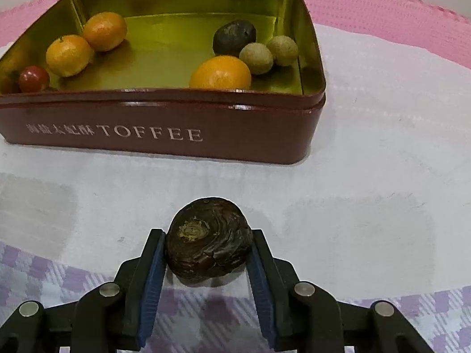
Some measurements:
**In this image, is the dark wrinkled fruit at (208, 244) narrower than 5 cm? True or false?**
True

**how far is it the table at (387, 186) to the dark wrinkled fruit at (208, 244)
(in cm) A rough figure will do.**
I'd say 12 cm.

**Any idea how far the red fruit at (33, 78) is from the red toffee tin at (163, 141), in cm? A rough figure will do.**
Around 14 cm.

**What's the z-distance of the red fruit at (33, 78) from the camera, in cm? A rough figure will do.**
Depth: 19 cm.

